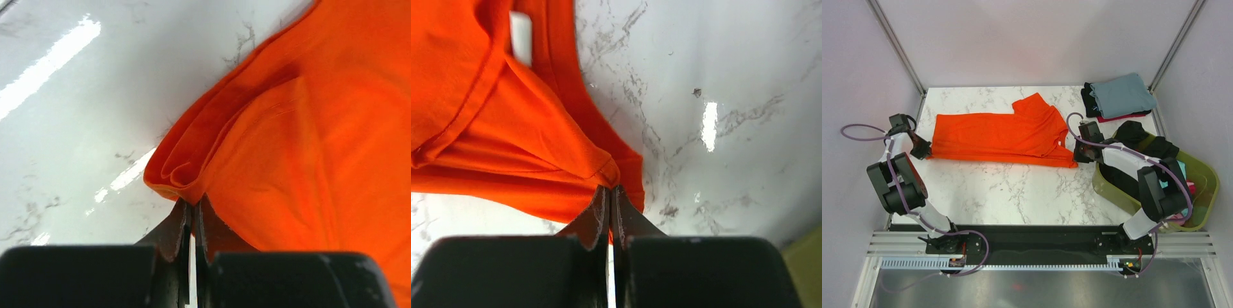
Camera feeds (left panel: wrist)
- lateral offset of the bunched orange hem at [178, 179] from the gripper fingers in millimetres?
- 9 mm left
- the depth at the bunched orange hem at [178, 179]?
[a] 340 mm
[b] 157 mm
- b
